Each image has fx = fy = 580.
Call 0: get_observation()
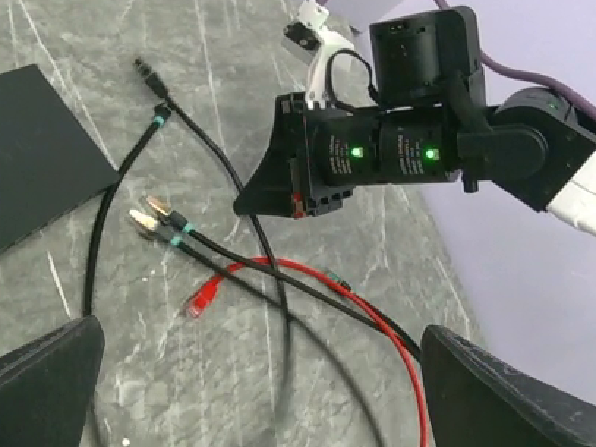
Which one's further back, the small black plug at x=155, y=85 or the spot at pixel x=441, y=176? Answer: The small black plug at x=155, y=85
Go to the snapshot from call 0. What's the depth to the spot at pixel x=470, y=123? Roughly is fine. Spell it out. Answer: Thirty-nine centimetres
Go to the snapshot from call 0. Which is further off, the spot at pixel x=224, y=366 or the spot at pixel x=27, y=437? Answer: The spot at pixel x=224, y=366
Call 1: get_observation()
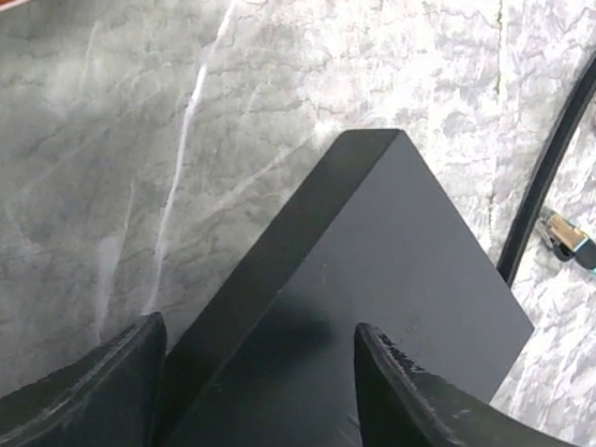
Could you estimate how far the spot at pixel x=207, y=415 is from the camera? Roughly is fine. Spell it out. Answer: Thirteen centimetres
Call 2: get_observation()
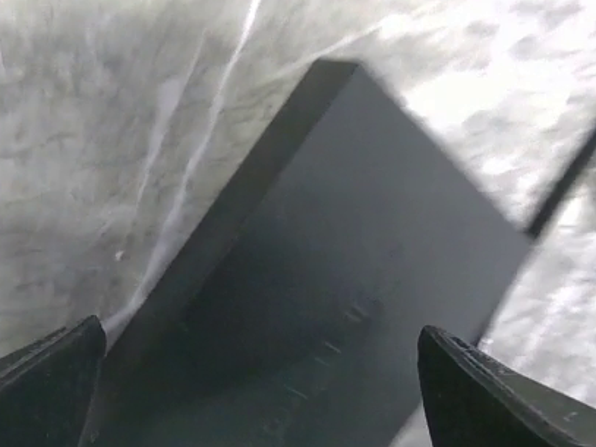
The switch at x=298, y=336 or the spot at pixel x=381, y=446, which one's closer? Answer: The switch at x=298, y=336
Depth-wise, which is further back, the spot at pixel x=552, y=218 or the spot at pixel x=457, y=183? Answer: The spot at pixel x=552, y=218
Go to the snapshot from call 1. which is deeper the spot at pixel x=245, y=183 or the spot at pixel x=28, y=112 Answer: The spot at pixel x=245, y=183
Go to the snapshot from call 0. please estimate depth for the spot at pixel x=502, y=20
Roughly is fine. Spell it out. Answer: Eighty-two centimetres
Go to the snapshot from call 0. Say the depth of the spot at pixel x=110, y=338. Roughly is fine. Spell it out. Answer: Thirty-nine centimetres
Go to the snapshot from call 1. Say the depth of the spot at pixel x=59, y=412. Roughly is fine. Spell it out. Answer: Eight centimetres
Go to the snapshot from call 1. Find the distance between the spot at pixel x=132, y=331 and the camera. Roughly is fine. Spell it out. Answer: Thirteen centimetres
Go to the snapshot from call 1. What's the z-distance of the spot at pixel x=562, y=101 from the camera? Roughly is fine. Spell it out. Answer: Twenty-four centimetres
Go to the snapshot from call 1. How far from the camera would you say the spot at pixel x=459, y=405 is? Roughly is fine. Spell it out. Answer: Nine centimetres
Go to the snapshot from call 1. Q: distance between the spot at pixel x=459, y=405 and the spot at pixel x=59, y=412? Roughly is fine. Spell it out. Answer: Six centimetres
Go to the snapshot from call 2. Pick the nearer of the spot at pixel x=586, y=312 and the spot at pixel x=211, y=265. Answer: The spot at pixel x=211, y=265
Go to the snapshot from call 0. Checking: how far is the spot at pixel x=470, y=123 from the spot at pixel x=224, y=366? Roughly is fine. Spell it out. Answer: Twenty-six centimetres
